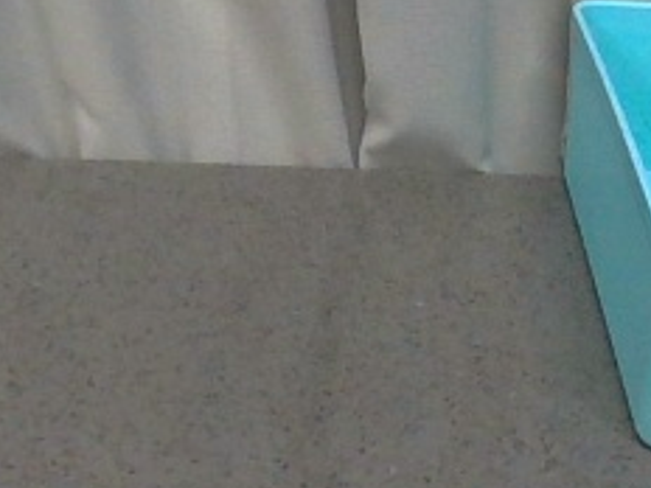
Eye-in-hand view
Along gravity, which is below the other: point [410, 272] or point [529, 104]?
point [410, 272]
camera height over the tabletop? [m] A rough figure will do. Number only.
0.33
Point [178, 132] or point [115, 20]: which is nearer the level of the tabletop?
point [178, 132]
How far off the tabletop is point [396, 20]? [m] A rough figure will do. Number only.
0.10
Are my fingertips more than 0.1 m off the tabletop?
Yes.
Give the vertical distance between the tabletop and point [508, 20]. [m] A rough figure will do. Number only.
0.09
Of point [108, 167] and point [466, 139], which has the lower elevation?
point [108, 167]
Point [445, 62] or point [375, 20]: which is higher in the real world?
point [375, 20]
